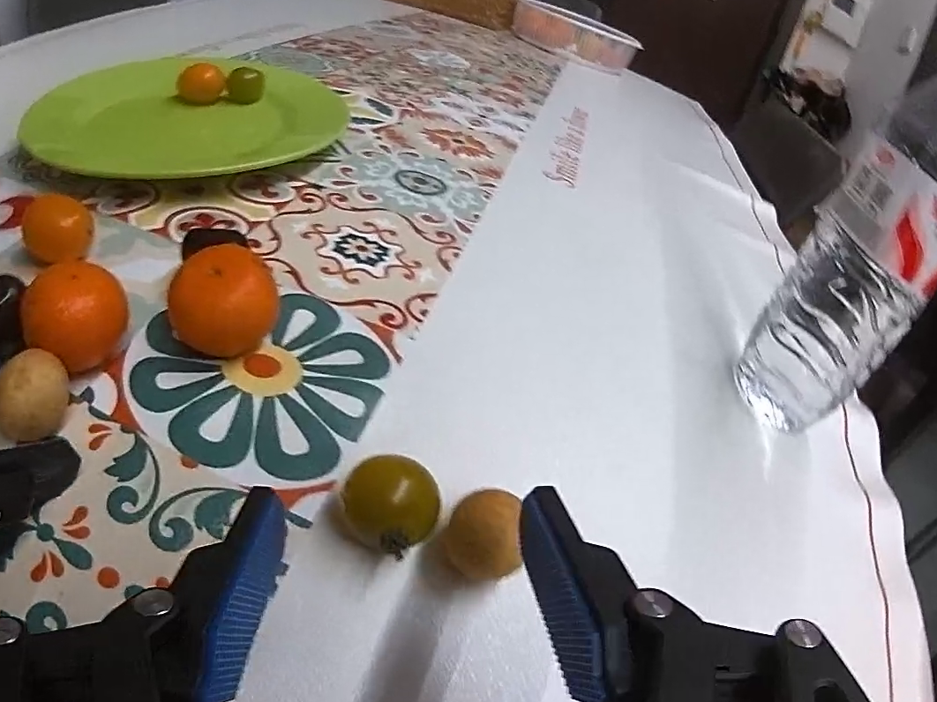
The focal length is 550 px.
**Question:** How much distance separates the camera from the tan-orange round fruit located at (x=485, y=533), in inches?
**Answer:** The depth is 5.5 in.

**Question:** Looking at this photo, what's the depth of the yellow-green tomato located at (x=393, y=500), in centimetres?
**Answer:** 14.0 cm from the camera.

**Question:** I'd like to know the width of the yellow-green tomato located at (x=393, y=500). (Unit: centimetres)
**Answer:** 2.8 cm wide.

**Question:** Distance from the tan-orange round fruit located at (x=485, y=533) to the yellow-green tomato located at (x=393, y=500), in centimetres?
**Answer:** The distance is about 2.7 cm.

